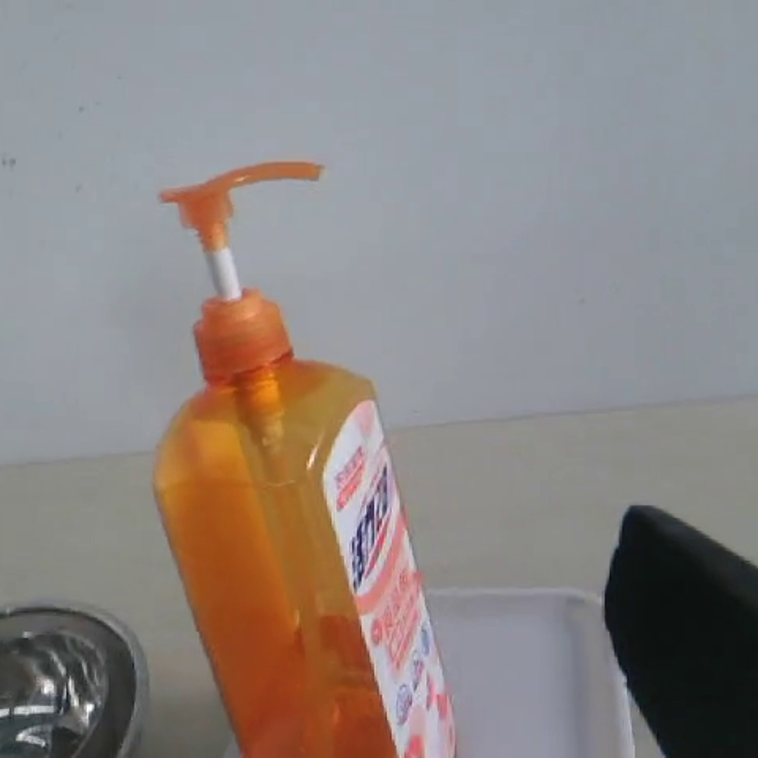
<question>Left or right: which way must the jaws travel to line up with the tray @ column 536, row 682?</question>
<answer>The side of the gripper that the tray @ column 536, row 682 is on is the right.</answer>
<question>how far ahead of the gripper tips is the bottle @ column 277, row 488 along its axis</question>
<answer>To be level with the bottle @ column 277, row 488, the gripper must still advance 0.138 meters.</answer>
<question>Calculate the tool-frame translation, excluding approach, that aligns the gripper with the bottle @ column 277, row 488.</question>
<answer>The in-plane displacement from the gripper axis to the bottle @ column 277, row 488 amounts to 0.007 meters left and 0.072 meters down.</answer>
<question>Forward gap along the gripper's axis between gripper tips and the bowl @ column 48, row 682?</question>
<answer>The forward distance from the fingertips along the tool axis to the bowl @ column 48, row 682 is 0.239 meters.</answer>
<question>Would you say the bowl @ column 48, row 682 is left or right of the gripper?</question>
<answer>Relative to the gripper, the bowl @ column 48, row 682 is on the left.</answer>
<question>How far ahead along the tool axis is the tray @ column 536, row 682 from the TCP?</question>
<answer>The along-axis distance from the fingertips to the tray @ column 536, row 682 works out to 0.211 meters.</answer>
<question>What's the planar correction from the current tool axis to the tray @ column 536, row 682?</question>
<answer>In the tool frame, pointing the fingers straight at the tray @ column 536, row 682 calls for a shift of 0.121 meters right and 0.229 meters down.</answer>
